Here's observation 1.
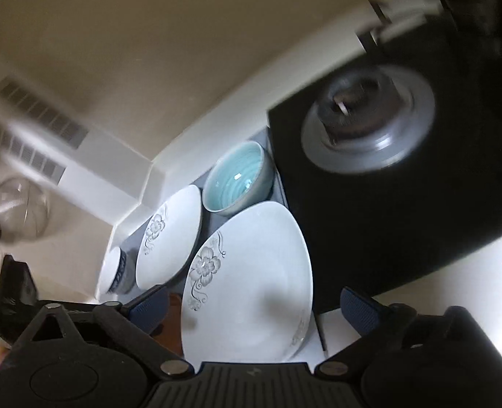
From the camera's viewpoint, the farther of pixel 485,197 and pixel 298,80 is pixel 298,80.
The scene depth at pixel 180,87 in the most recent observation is 22 in.
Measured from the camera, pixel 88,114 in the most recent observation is 23 in away.
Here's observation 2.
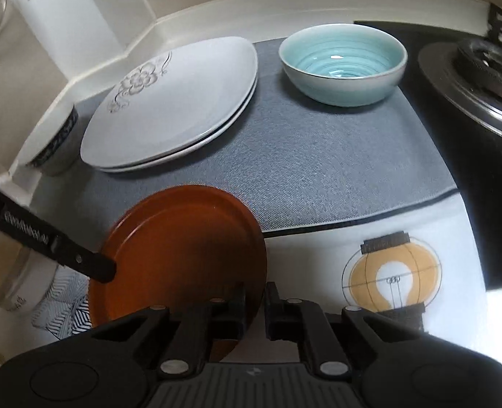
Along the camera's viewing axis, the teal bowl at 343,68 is 10 in out.
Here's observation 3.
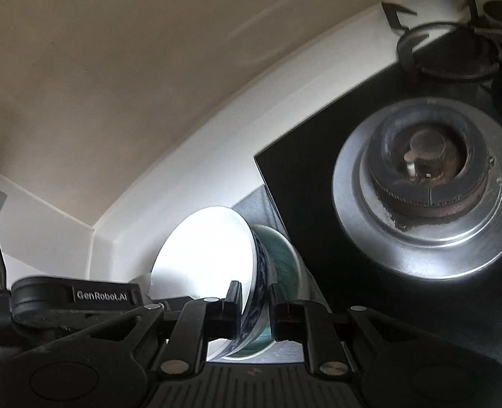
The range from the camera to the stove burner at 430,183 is 7 in.
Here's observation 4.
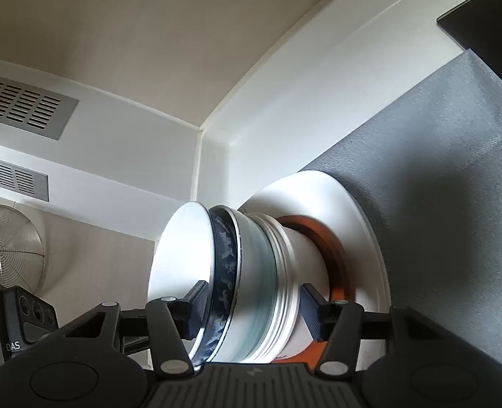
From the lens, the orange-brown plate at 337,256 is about 7 in away.
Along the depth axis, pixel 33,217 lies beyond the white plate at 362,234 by 7 in.
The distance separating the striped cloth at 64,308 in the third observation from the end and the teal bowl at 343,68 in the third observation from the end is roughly 15 in.
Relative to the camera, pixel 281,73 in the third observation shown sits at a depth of 15 in.
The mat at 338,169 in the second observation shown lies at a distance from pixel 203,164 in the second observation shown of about 5 in.
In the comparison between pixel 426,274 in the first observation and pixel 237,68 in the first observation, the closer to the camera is pixel 426,274 in the first observation.
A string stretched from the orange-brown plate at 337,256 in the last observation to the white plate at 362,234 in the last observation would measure 1 in.
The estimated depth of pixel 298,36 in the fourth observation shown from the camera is 11 in.
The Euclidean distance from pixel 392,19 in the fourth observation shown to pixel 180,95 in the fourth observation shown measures 12 in.
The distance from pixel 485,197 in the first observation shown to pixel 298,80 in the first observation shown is 17 in.
